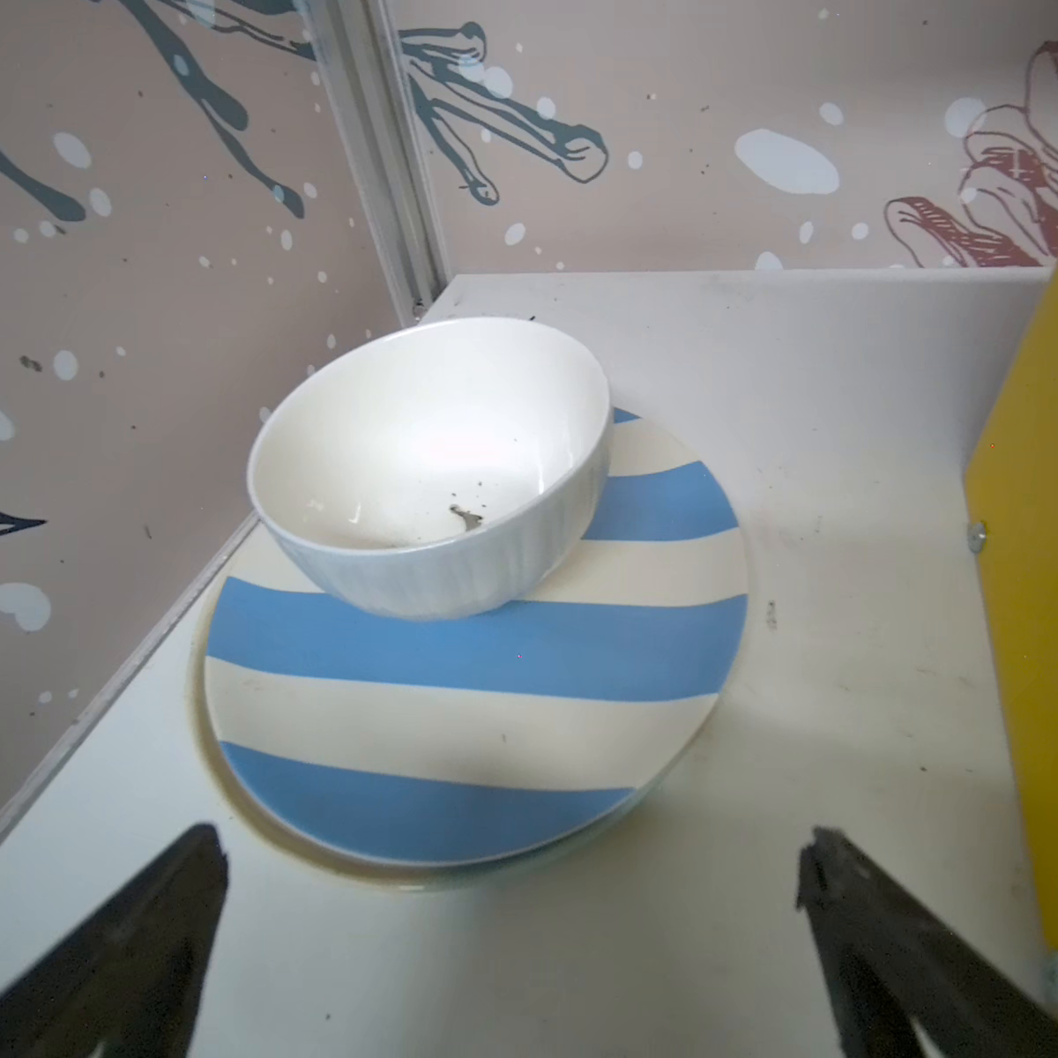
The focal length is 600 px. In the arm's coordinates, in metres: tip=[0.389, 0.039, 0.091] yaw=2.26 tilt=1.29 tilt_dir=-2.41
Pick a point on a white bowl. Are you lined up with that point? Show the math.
White bowl: pixel (450, 428)
Spot straight below the gripper: (570, 979)
Offset right in the image: about -0.034 m
Offset up in the image: about 0.168 m
Image right, in the arm's axes = (cos(yaw), sin(yaw)) = (cos(2.26), sin(2.26)) = (-0.636, 0.772)
Image up, in the arm's axes = (-sin(yaw), cos(yaw)) = (-0.772, -0.636)
Move = offset right * image right + offset up * image up = -0.034 * (-0.636, 0.772) + 0.168 * (-0.772, -0.636) = (-0.108, -0.133) m
Target = tip + move = (0.389, 0.039) + (-0.108, -0.133) = (0.281, -0.094) m
Distance to move = sqrt((-0.108)^2 + (-0.133)^2) = 0.171 m
Lined up (within 0.02 m)? 0.171 >= 0.02, so no
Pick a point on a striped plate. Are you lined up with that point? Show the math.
Striped plate: pixel (443, 743)
Spot straight below the gripper: (570, 979)
Offset right in the image: about -0.035 m
Offset up in the image: about 0.056 m
Image right, in the arm's axes = (cos(yaw), sin(yaw)) = (cos(2.26), sin(2.26)) = (-0.636, 0.772)
Image up, in the arm's axes = (-sin(yaw), cos(yaw)) = (-0.772, -0.636)
Move = offset right * image right + offset up * image up = -0.035 * (-0.636, 0.772) + 0.056 * (-0.772, -0.636) = (-0.021, -0.063) m
Target = tip + move = (0.389, 0.039) + (-0.021, -0.063) = (0.368, -0.024) m
Distance to move = sqrt((-0.021)^2 + (-0.063)^2) = 0.066 m
Lined up (within 0.02 m)? 0.066 >= 0.02, so no
